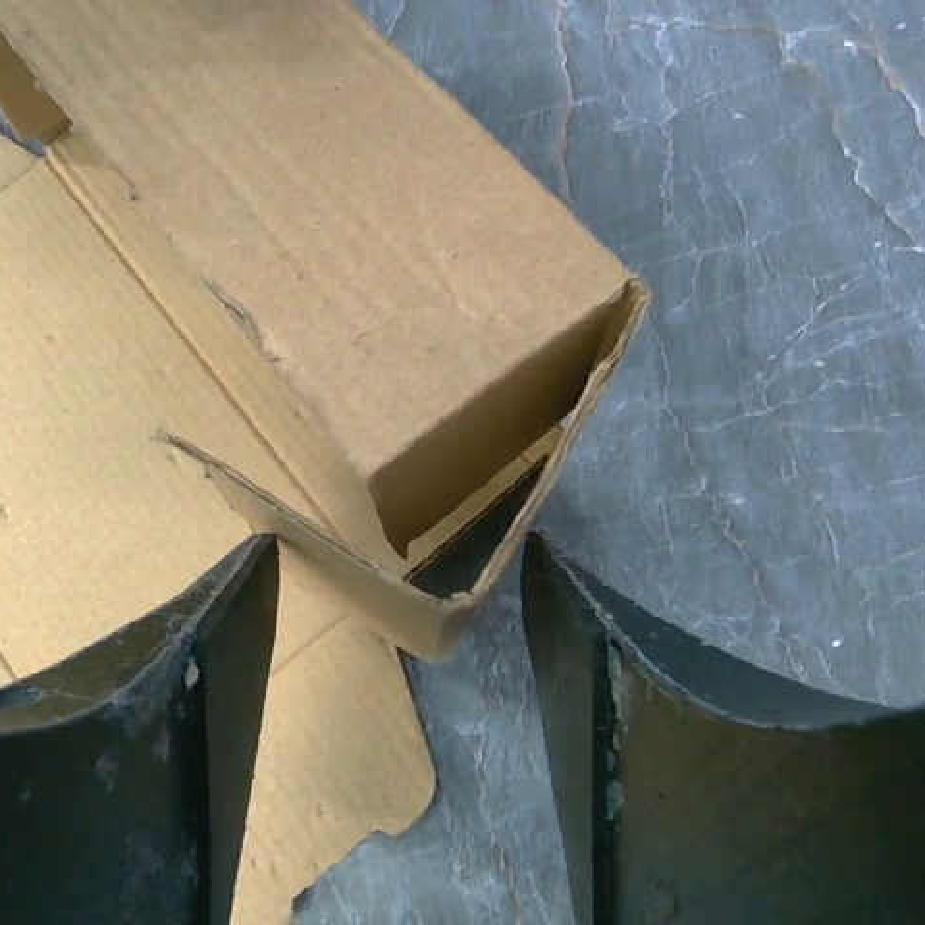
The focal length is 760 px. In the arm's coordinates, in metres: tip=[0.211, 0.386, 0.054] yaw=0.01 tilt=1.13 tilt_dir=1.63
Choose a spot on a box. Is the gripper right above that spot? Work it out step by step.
Box: pixel (363, 326)
Going straight down, the gripper lands at: (397, 555)
Error right in the image ~ 0.001 m
Error up in the image ~ 0.026 m
Image right, in the arm's axes = (cos(yaw), sin(yaw)) = (cos(0.01), sin(0.01)) = (1.000, 0.010)
Image up, in the arm's axes = (-sin(yaw), cos(yaw)) = (-0.010, 1.000)
Move = error right * image right + error up * image up = 0.001 * (1.000, 0.010) + 0.026 * (-0.010, 1.000) = (0.001, 0.026) m
New position = tip + move = (0.211, 0.386) + (0.001, 0.026) = (0.212, 0.412) m
Length of the move = sqrt(0.001**2 + 0.026**2) = 0.026 m
Lined up (within 0.02 m)? 0.026 >= 0.02, so no
